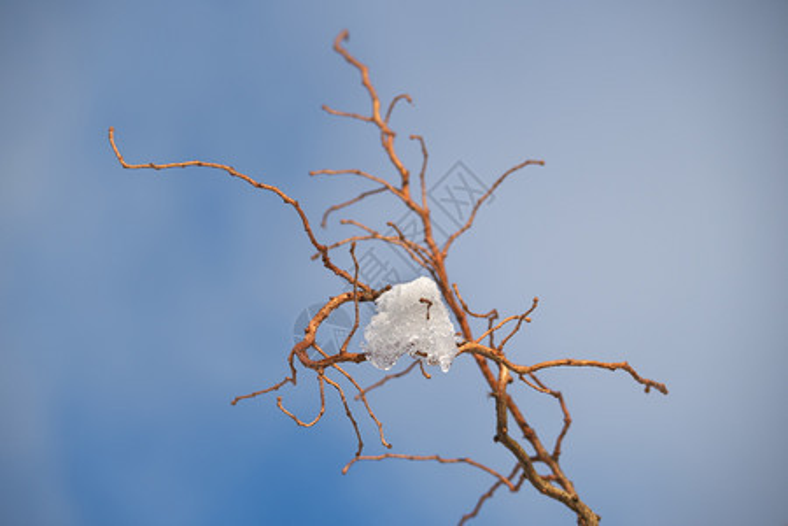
Q1. what depth is the brown branch at column 251, row 183 at
Give it in m. Tell me briefly.
A1. Around 0.286 m.

Q2. How much distance lies between the snow clump at column 410, row 326 and the bare branch at column 433, row 458, point to point (m)? Tell me briefly.
A2. The distance is about 0.057 m.

Q3. I'm wondering how far the brown branch at column 251, row 183 is from the surface at column 387, row 328. Give it in m. Tell me briefly.
A3. I get 0.078 m.

Q4. Estimate depth: the bare branch at column 433, row 458. Give it in m. Tell me briefly.
A4. Depth: 0.293 m.

Q5. Report the depth value at the snow clump. Give it in m. Tell me briefly.
A5. About 0.279 m.

Q6. What's the distance from my viewpoint to the surface at column 387, row 328 (m)? Tell me briefly.
A6. Depth: 0.278 m.

